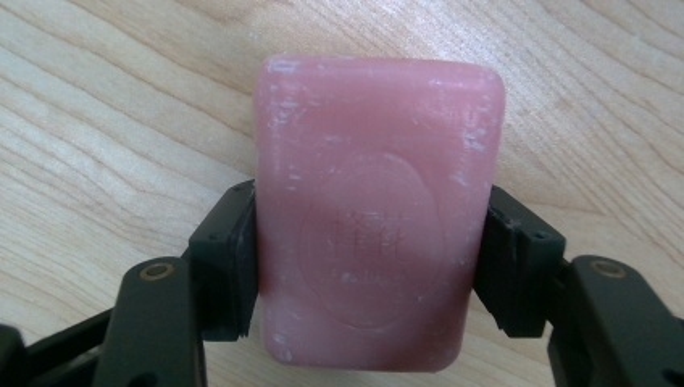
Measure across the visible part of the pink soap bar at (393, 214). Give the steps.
Actual size: about 4.5 cm
Opposite edges: (257, 210), (483, 218)
Size in pixels = sqrt((483 - 257)^2 + (218 - 210)^2) = 226 px
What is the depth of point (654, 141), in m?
0.10
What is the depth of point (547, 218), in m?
0.10
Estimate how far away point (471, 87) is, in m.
0.06
